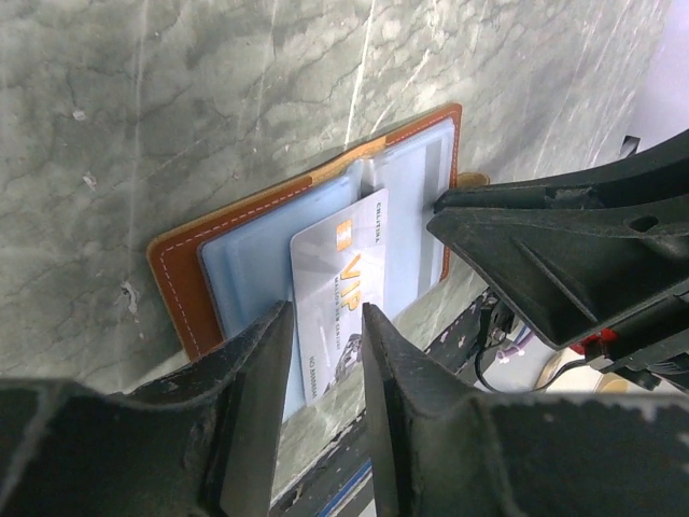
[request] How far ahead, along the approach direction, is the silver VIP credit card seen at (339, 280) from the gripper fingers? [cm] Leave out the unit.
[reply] 2.1
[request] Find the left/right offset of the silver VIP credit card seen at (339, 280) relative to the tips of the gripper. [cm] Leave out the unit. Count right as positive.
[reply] -0.3
